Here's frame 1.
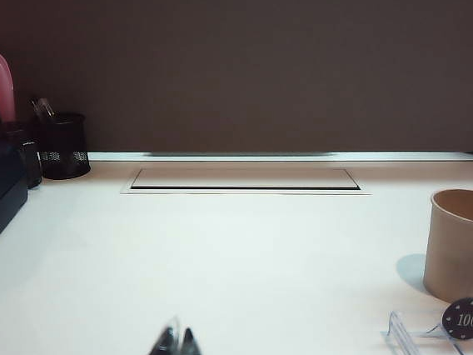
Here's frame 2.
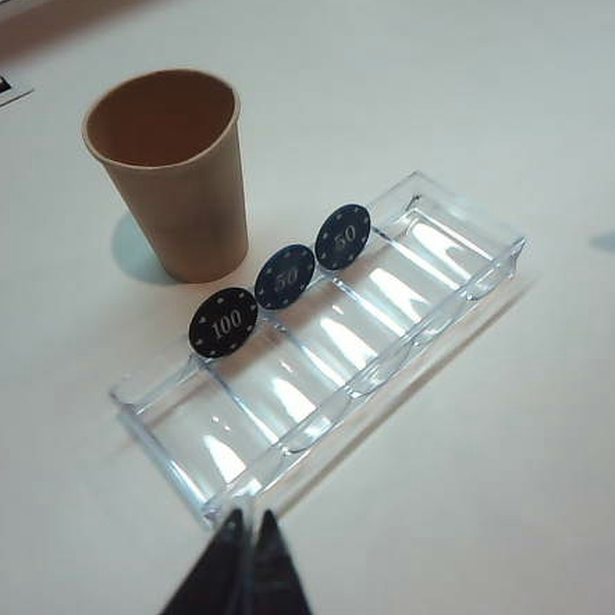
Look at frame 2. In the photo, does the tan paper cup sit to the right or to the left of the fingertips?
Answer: left
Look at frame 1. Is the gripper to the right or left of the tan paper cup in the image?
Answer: left
